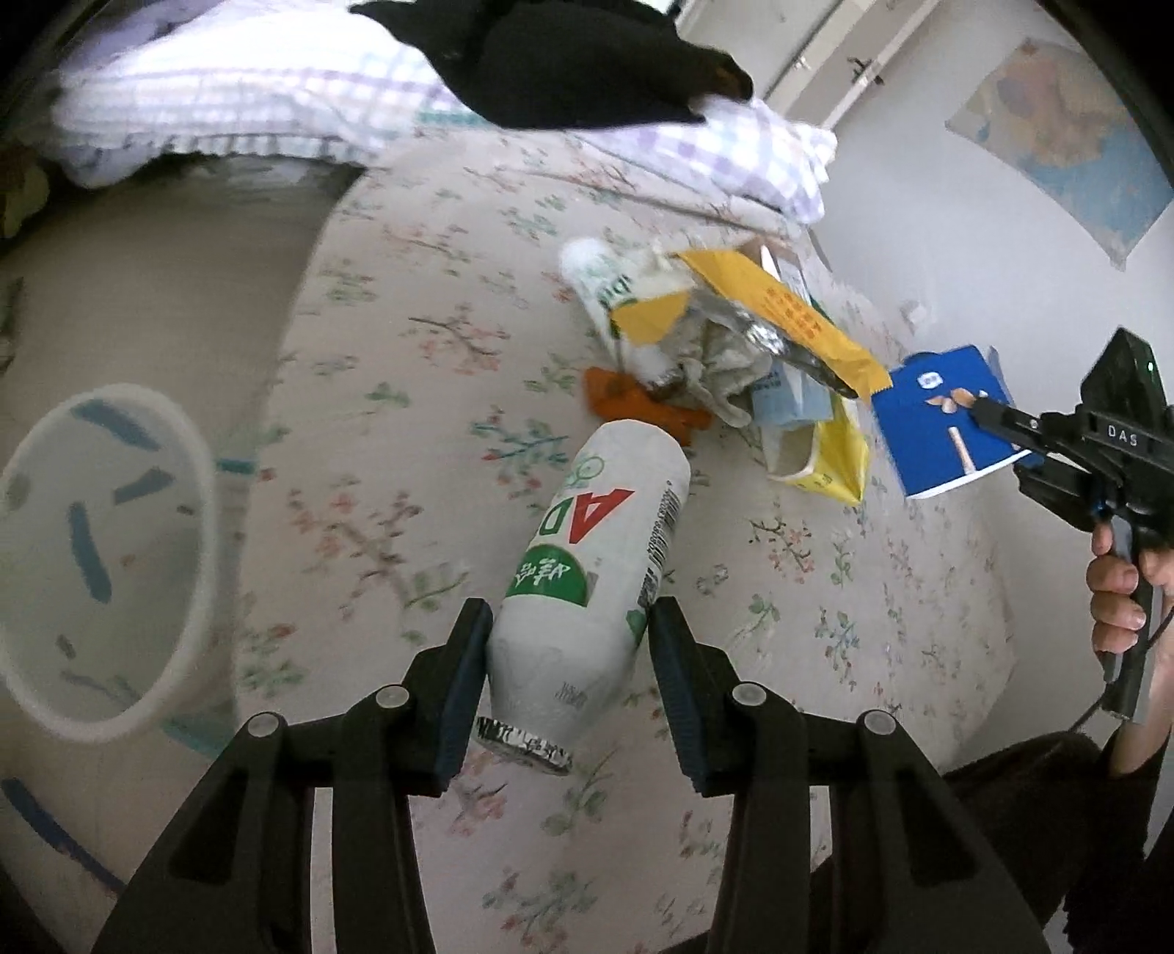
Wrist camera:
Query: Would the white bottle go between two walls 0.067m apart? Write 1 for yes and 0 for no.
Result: 1
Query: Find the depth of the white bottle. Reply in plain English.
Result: Close to 0.104m.
